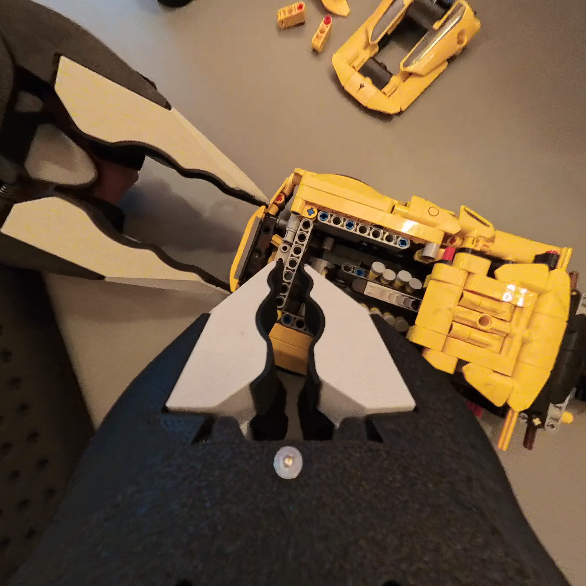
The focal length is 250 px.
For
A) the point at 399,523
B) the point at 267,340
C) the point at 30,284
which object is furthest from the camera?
the point at 30,284

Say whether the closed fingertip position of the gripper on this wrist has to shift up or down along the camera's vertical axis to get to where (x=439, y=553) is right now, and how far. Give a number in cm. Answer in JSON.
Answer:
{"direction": "down", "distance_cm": 5.6}

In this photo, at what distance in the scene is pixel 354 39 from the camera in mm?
190

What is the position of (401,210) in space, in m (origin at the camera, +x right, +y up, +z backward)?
(0.061, 0.046, -0.138)

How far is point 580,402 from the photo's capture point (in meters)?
0.172

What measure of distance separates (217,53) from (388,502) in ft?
0.980

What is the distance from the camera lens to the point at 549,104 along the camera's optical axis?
0.183 metres

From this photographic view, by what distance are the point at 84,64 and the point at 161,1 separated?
188 mm

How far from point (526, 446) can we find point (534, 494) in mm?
68

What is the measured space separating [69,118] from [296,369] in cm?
16.6

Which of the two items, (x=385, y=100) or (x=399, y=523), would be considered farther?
(x=385, y=100)

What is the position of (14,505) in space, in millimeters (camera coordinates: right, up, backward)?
(-203, -155, -180)

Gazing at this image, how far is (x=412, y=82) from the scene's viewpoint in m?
0.184

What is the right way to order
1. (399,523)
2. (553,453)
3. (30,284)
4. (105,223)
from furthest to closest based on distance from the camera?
(30,284), (553,453), (105,223), (399,523)

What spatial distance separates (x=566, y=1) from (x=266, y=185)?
264mm

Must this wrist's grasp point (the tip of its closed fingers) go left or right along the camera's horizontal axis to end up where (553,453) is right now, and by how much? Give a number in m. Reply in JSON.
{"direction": "right", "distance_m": 0.183}

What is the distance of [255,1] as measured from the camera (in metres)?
0.205

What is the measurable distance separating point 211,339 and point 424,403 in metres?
0.067

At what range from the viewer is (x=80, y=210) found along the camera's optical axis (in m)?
0.112

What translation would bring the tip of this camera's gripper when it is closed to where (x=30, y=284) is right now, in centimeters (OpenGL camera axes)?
(-21.3, -0.8, -4.8)

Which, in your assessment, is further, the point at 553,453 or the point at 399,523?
the point at 553,453

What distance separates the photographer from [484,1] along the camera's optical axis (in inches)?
7.48

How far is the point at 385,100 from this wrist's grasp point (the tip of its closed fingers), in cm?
15.1

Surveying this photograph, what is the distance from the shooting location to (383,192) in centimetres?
19.0

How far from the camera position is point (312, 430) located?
18.5 cm

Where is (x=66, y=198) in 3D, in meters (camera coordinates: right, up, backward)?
(-0.100, 0.042, -0.109)

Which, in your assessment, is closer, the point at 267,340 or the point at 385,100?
the point at 267,340
